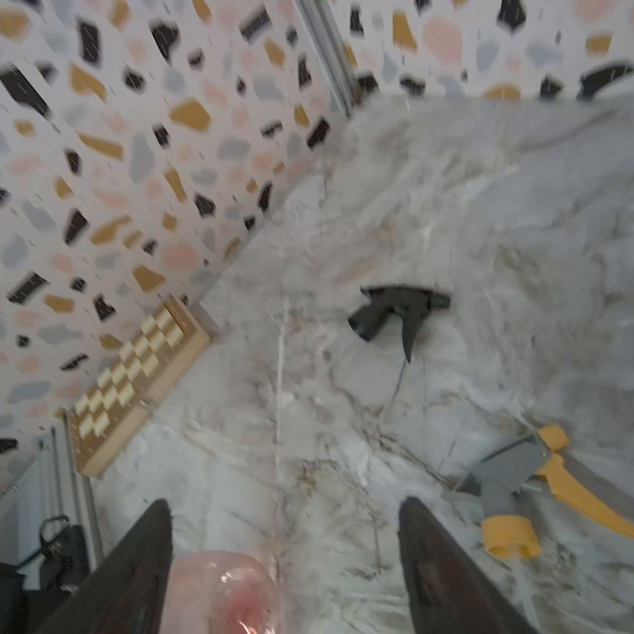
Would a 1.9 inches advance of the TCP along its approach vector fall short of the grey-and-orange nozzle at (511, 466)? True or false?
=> True.
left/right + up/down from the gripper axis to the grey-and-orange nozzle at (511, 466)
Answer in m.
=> Right by 0.154 metres / down by 0.108 metres.
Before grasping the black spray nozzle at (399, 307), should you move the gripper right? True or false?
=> True.
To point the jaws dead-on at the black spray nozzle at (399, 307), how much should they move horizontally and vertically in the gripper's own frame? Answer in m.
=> Right by 0.110 metres / down by 0.063 metres.
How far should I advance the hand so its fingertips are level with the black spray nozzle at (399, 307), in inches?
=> 10.1 inches.
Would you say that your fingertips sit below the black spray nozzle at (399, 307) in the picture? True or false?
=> True.
